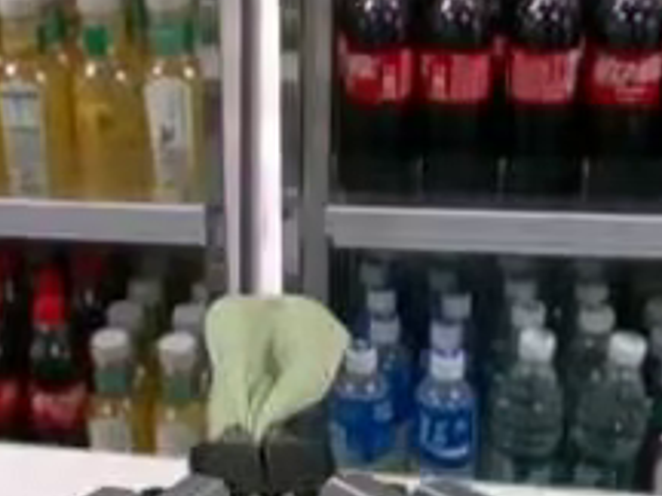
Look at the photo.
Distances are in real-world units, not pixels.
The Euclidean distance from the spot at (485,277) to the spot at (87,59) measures 49.4 centimeters.
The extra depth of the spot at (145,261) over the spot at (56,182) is 21.2 centimeters.
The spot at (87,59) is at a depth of 92.8 centimeters.
